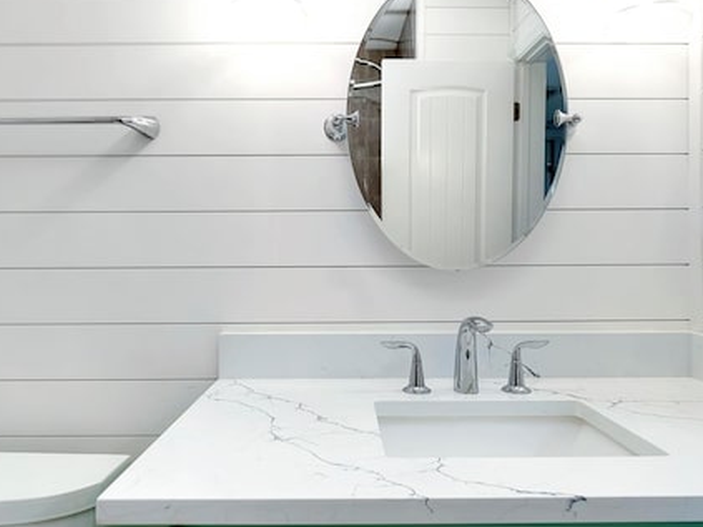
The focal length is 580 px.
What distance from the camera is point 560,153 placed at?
1.27m

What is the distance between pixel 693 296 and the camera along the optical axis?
1.28 metres

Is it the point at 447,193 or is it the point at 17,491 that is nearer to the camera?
the point at 17,491

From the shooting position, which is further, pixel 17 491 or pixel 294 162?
pixel 294 162

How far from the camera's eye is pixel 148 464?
28.3 inches

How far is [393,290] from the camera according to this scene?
1.29 meters

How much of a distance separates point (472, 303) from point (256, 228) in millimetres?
509

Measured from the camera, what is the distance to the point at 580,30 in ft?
4.27

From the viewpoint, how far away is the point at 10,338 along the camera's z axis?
1.28m

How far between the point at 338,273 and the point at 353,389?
26cm

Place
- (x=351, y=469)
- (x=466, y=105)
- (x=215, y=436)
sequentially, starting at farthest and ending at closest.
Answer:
(x=466, y=105)
(x=215, y=436)
(x=351, y=469)

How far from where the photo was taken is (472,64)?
4.13 ft

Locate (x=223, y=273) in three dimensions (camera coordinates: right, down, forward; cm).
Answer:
(-29, 2, 128)

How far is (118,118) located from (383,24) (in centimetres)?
60

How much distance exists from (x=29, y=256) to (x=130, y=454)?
19.5 inches

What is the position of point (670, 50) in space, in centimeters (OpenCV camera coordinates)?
(71, -47, 130)

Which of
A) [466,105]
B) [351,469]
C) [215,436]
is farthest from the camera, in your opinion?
[466,105]

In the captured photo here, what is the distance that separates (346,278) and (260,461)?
23.4 inches

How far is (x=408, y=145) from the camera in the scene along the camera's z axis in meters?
1.26

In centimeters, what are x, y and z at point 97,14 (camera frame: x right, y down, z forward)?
(-56, -55, 129)

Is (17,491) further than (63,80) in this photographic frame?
No

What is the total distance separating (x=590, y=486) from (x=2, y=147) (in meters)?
1.32

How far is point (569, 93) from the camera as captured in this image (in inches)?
51.3
